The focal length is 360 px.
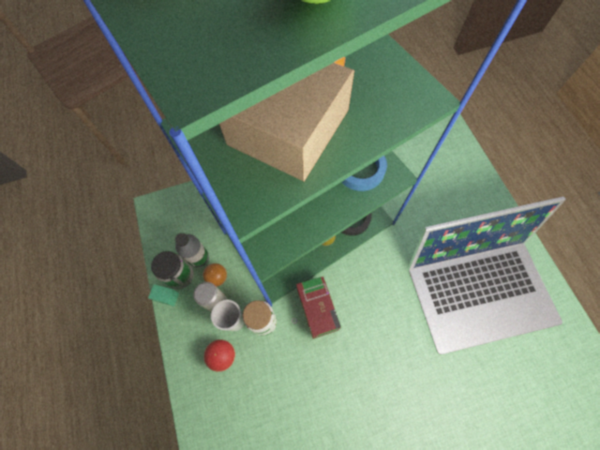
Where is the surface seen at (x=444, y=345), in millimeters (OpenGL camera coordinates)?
(349, -291, -874)

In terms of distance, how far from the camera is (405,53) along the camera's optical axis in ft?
1.96

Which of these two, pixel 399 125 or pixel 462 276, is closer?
pixel 399 125

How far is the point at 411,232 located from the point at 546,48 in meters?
1.97

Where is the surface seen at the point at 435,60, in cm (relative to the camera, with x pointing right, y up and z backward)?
(80.2, 97.4, -214.6)

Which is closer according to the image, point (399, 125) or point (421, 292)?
point (399, 125)

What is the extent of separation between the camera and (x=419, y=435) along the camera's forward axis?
2.671ft

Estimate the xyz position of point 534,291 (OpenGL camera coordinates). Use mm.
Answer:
(595, -167, -918)

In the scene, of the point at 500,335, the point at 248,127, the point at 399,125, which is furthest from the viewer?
the point at 500,335

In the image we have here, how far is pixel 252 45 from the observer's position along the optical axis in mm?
291

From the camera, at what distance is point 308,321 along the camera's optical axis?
840mm

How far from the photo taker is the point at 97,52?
1.60m

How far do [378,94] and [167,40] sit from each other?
1.186ft

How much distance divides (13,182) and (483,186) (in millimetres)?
2193

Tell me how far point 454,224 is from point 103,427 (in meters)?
1.54

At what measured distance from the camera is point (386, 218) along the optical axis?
1000 mm

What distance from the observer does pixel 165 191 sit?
106.1cm

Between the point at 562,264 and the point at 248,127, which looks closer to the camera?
the point at 248,127

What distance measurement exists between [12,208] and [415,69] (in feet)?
6.78

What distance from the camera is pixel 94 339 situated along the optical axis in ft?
5.19

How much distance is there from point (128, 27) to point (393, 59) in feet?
1.41

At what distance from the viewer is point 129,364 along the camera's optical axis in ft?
5.05

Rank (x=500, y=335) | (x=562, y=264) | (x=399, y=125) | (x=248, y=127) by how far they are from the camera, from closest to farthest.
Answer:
(x=248, y=127), (x=399, y=125), (x=500, y=335), (x=562, y=264)
